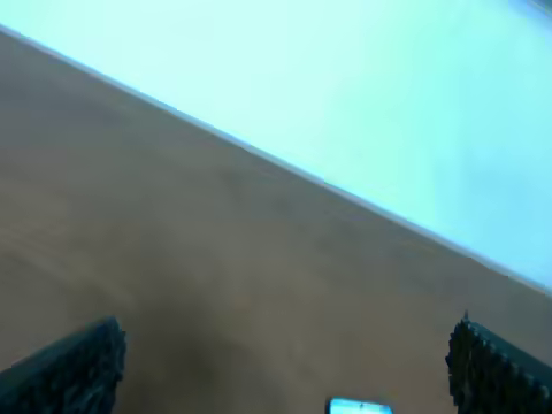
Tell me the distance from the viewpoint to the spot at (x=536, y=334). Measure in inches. 24 inches
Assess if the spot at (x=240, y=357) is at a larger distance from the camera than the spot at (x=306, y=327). No
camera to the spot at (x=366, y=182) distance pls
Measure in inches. 25 inches
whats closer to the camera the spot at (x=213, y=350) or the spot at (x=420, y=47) The spot at (x=213, y=350)
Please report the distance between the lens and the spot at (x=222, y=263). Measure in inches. 17 inches
